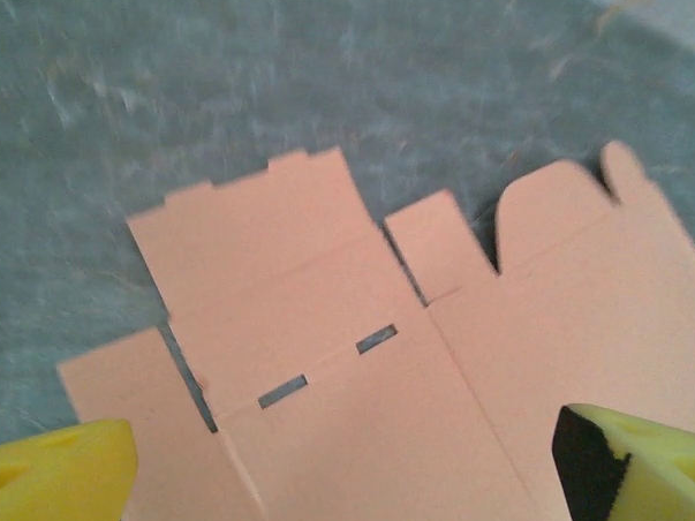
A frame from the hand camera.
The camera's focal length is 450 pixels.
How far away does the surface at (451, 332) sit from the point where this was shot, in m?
0.207 meters
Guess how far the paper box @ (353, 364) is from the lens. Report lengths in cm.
18.8 centimeters
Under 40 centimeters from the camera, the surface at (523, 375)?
yep
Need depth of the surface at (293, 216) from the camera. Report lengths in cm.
19.9 centimeters
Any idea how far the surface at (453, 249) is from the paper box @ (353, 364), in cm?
7.6 centimeters
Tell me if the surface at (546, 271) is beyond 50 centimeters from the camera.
nope
